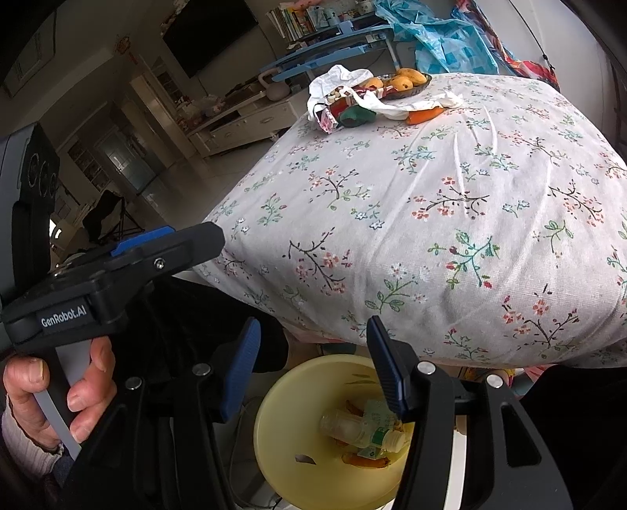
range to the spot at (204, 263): 269 millimetres.
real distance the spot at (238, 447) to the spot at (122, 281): 638 millimetres.
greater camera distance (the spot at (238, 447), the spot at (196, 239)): The spot at (238, 447).
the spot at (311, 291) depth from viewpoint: 183 millimetres.
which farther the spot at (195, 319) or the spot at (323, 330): The spot at (195, 319).
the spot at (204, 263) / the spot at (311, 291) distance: 157 millimetres.
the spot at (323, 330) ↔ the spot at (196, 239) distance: 157 millimetres.
